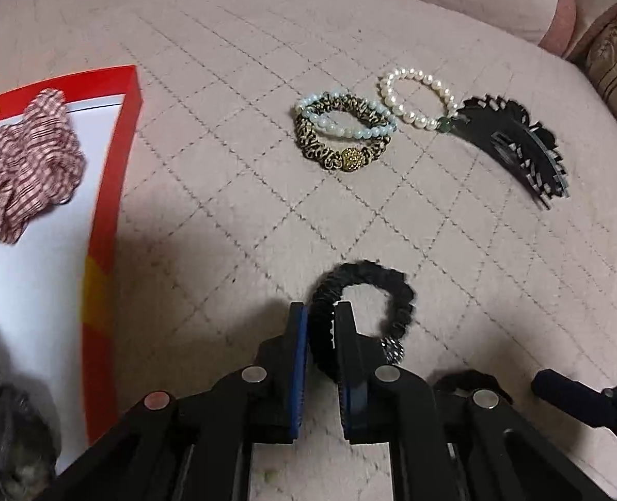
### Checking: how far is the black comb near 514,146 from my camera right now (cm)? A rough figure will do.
It's 19 centimetres away.

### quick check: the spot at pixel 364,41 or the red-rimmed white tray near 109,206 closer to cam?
The red-rimmed white tray near 109,206, by the look of it.

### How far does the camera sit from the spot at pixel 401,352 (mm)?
I'd estimate 137 millimetres.

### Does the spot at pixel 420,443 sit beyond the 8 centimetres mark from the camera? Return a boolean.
false

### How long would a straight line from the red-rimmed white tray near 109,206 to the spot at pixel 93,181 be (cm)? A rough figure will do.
roughly 3 centimetres

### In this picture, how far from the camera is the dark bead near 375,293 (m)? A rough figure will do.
0.15 metres or so.

